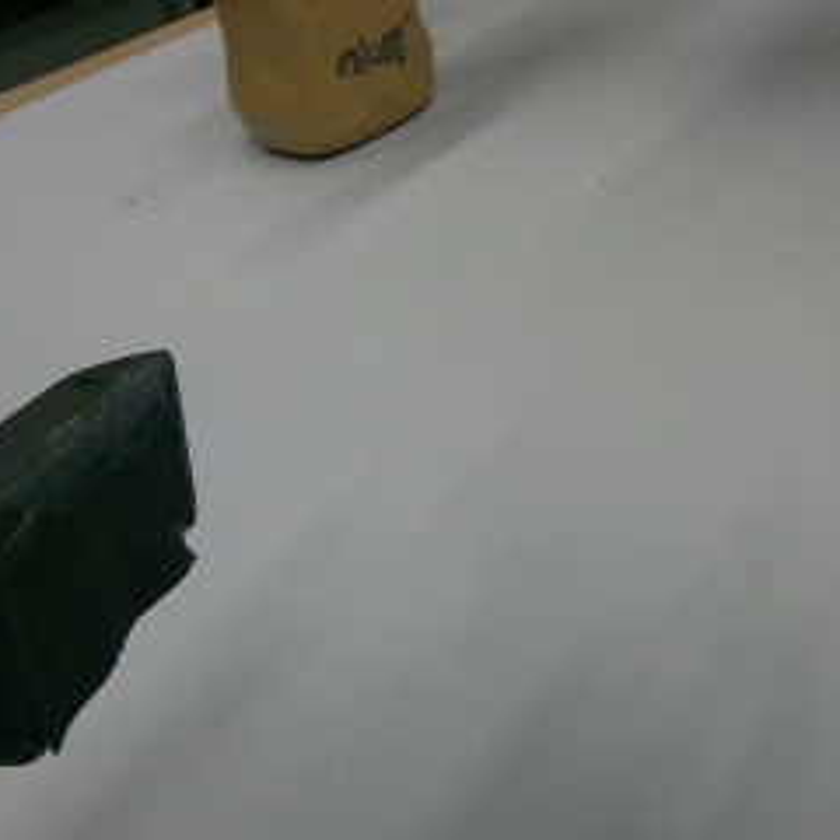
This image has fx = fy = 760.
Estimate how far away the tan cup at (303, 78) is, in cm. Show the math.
True size ≈ 7.9 cm
Endpoints: (229, 78), (432, 78)
Apparent size = 432 − 229 = 203 px
Distance from the camera = focal length × true size / apparent size = 760 × 7.9 / 203 = 29.6 cm
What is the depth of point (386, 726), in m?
0.138
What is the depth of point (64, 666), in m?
0.072
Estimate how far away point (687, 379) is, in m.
0.193
